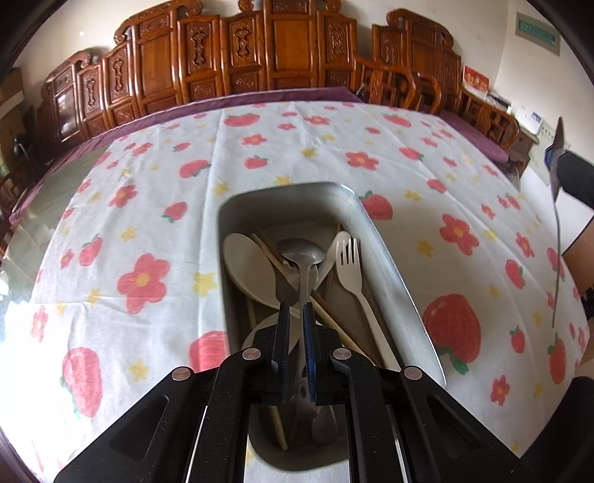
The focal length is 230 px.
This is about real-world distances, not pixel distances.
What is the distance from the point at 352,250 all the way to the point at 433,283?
9.6 centimetres

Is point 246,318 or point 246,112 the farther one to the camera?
point 246,112

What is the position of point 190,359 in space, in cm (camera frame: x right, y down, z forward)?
(-8.7, 8.7, 15.7)

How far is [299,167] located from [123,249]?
0.851 feet

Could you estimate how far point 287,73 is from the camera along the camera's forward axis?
0.892 m

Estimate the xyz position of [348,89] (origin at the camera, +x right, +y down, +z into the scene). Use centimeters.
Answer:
(28.3, -88.8, 99.0)

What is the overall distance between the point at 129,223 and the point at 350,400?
0.314 metres

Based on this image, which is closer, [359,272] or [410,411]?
[410,411]

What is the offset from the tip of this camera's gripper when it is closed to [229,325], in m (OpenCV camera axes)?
(-0.041, 0.009, -0.001)

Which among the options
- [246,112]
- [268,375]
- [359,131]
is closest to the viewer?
[268,375]

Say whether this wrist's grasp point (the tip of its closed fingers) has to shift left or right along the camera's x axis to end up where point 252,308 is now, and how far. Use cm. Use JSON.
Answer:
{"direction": "left", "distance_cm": 3.7}

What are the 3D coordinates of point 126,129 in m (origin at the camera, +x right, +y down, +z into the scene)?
(-0.824, -0.597, 0.754)

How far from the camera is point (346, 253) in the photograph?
206 mm

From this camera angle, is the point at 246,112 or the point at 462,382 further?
the point at 246,112

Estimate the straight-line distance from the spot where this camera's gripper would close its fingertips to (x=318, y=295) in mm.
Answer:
58

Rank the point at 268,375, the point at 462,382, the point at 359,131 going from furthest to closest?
the point at 359,131, the point at 462,382, the point at 268,375

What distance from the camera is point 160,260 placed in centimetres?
21.2

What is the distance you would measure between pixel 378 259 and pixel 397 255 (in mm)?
66

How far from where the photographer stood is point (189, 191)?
0.905 feet

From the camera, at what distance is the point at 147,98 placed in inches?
31.52

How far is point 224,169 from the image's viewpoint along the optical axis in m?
0.305

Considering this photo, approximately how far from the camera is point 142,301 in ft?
0.602

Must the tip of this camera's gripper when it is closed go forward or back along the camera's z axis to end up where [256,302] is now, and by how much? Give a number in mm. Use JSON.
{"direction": "forward", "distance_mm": 58}

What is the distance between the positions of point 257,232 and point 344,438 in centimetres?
20.1

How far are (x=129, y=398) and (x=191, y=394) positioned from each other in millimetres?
155

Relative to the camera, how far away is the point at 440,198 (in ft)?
0.944

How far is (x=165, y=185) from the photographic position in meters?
0.286
